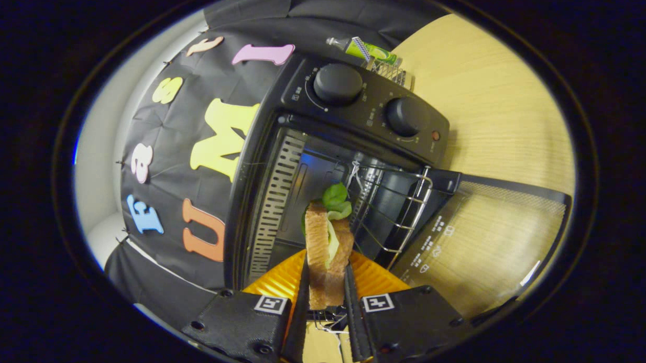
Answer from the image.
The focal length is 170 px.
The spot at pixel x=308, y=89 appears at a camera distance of 118 millimetres.
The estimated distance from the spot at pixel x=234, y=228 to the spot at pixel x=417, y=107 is 206 millimetres.
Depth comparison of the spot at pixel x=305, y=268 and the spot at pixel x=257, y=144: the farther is the spot at pixel x=257, y=144.
